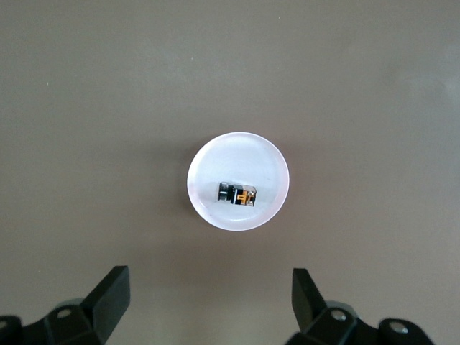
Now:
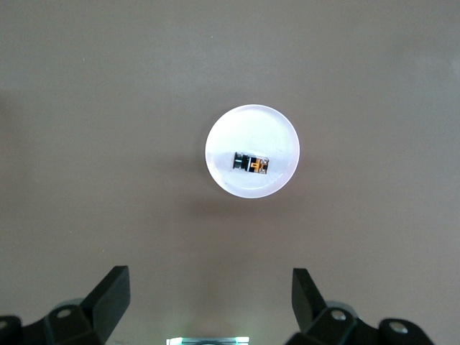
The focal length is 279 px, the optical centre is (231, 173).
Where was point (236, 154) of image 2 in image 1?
[221, 185]
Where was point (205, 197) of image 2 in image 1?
[188, 230]
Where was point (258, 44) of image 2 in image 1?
[243, 67]
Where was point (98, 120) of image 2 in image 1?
[66, 150]
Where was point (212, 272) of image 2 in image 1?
[198, 307]
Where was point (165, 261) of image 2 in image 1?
[147, 299]
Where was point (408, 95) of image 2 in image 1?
[402, 119]
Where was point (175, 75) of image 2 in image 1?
[152, 100]
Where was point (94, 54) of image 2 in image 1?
[60, 78]
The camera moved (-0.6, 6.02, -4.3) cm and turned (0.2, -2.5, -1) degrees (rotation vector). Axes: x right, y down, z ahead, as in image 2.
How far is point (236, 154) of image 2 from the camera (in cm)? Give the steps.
In image 1: (221, 185)
Lens distortion: small
With the camera's turn undone = (221, 185) rotated by (-0.2, 2.5, 1) degrees = (233, 186)
Shift in y = 186 - 154 = 32 px
Pixels from centre = 186 - 173 = 13 px
Depth = (focal length * move down - pixels from centre * move ahead) / shift = (279 * 6.02 - 13 * (-4.3)) / 32 = (1679.58 - (-55.9)) / 32 = 1735.48 / 32 = 54.2 cm
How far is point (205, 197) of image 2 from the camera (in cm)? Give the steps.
In image 1: (188, 230)
Lens distortion: small
With the camera's turn undone = (188, 230) rotated by (-0.2, 2.5, 1) degrees = (199, 230)
Shift in y = 230 - 197 = 33 px
Pixels from centre = 230 - 173 = 57 px
Depth = (focal length * move down - pixels from centre * move ahead) / shift = (279 * 6.02 - 57 * (-4.3)) / 33 = (1679.58 - (-245.1)) / 33 = 1924.68 / 33 = 58.3 cm
